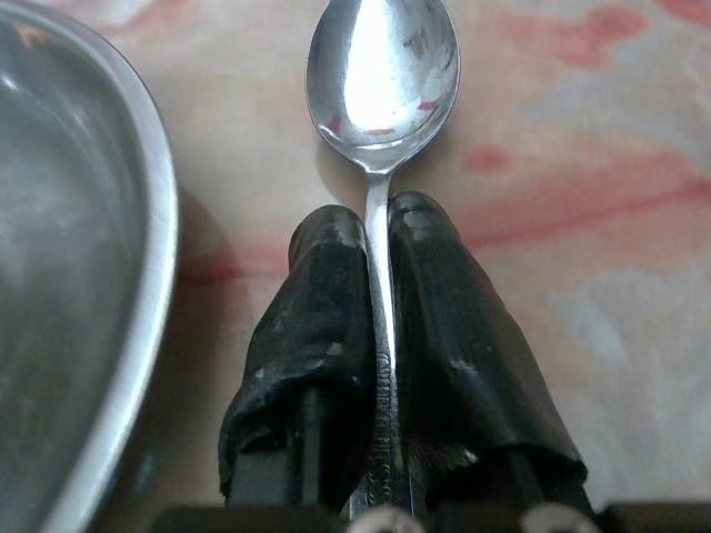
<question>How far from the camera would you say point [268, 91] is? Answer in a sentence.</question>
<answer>From the viewpoint of this photo, point [268, 91] is 13.6 cm away.</answer>
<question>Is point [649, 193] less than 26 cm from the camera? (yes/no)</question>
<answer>yes</answer>
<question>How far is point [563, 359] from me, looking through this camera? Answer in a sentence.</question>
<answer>The camera is separated from point [563, 359] by 9.3 cm.</answer>
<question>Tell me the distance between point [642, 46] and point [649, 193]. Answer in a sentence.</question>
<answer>Taking depth into account, point [642, 46] and point [649, 193] are 6.5 cm apart.</answer>
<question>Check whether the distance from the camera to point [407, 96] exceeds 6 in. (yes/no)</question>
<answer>no</answer>
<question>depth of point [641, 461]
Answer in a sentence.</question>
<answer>Point [641, 461] is at a depth of 8.3 cm.</answer>
